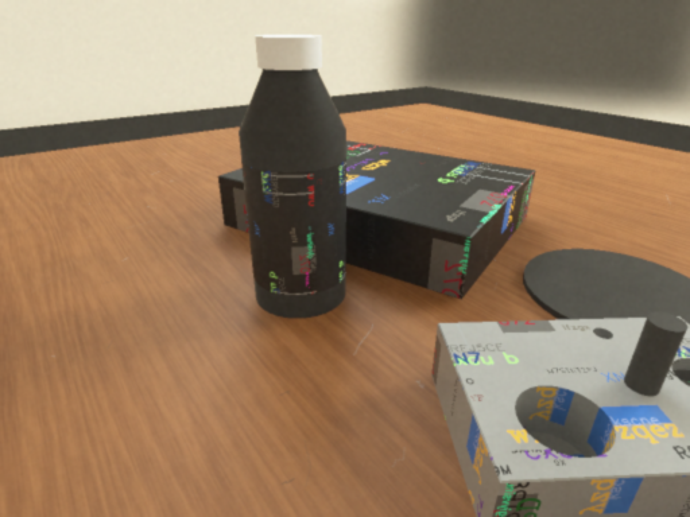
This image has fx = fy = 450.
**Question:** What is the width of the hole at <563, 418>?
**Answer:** about 30 mm

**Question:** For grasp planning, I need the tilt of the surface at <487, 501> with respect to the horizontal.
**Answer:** about 90°

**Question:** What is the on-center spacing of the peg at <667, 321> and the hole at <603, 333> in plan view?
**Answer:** about 30 mm

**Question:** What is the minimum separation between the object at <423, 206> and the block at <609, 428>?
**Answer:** about 61 mm

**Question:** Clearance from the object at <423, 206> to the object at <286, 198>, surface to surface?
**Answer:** about 18 mm

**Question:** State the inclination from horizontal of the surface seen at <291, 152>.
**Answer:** about 90°

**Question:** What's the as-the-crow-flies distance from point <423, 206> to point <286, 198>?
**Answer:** about 103 mm

